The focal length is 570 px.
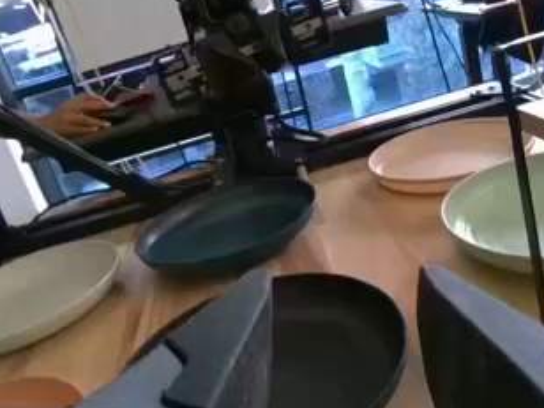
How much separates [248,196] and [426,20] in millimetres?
3020

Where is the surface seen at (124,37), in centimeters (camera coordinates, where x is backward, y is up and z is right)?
(-311.5, 90.3, -79.7)

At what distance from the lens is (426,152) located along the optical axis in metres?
0.71

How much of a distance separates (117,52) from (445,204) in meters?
2.96

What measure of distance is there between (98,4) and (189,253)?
280.6 centimetres

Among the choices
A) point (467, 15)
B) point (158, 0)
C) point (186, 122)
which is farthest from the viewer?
point (158, 0)

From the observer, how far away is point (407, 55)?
3.51 meters

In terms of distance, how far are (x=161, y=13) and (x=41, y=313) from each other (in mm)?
2745

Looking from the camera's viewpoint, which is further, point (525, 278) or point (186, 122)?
point (186, 122)

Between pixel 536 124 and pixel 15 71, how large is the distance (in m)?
3.61

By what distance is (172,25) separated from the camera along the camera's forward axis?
10.111ft

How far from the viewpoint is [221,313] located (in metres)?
0.08

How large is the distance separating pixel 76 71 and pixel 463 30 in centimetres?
206.1

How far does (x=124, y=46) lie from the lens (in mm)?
3132

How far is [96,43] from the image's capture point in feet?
10.27

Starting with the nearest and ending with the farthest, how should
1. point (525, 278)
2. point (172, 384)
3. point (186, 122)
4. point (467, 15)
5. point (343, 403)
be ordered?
1. point (172, 384)
2. point (343, 403)
3. point (525, 278)
4. point (186, 122)
5. point (467, 15)

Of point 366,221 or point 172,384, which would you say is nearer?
point 172,384

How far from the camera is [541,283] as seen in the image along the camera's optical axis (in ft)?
1.12

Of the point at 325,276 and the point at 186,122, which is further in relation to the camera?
the point at 186,122

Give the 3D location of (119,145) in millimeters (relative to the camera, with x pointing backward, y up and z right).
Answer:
(-1103, 112, -291)

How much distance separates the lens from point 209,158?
876 millimetres

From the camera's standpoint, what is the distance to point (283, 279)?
46.1 cm

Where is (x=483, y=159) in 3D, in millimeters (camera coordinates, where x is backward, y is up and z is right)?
(-640, 50, 240)
